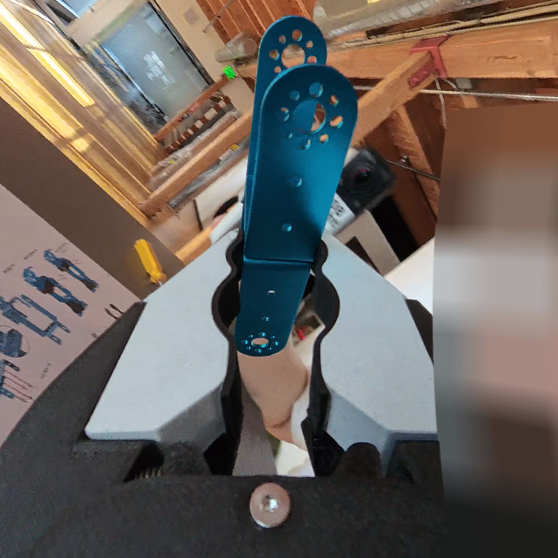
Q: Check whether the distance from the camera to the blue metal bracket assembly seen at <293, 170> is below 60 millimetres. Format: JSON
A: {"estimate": false}
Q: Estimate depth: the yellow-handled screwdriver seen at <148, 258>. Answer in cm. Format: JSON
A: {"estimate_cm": 44.7}
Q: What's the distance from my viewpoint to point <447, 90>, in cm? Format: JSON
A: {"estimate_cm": 255.7}
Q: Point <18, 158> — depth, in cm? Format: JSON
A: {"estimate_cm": 36.1}
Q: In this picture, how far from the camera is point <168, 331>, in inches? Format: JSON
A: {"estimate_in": 3.4}
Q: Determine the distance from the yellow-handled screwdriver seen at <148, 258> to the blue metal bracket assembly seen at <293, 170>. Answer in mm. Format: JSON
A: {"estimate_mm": 386}
